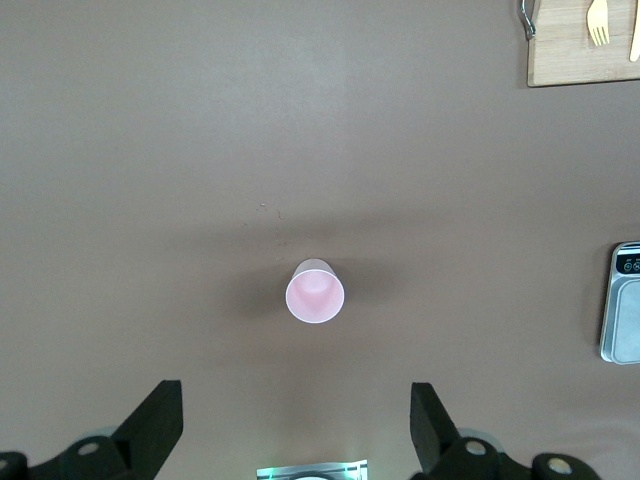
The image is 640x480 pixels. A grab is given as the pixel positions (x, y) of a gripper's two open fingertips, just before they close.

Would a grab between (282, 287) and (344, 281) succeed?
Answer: Yes

